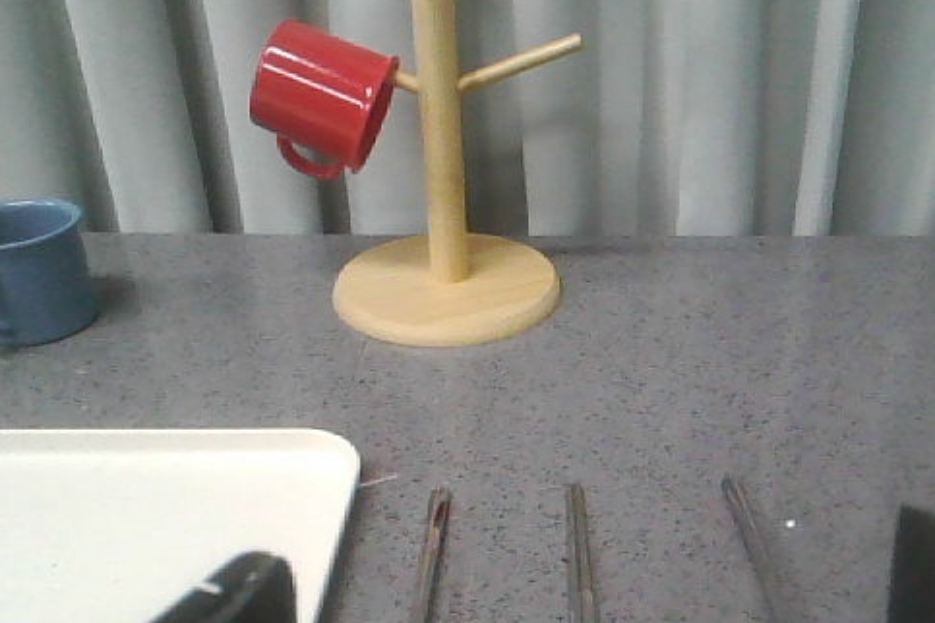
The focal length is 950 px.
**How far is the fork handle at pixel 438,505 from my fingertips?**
Roughly 34.1 cm.

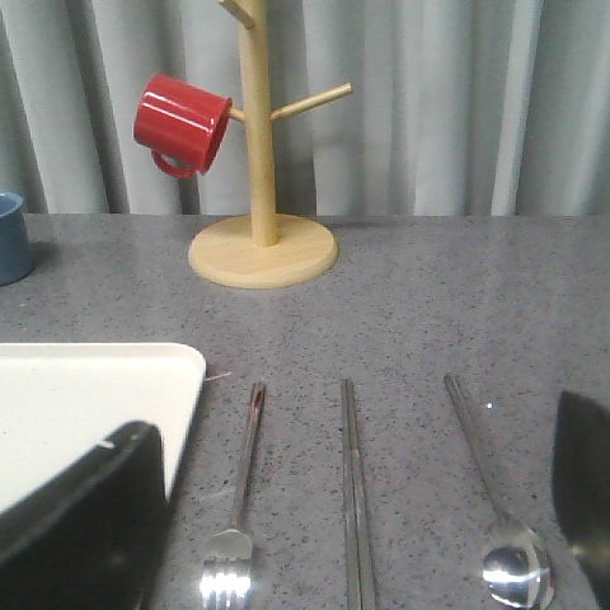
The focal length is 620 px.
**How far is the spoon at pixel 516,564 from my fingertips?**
Roughly 25.9 cm.

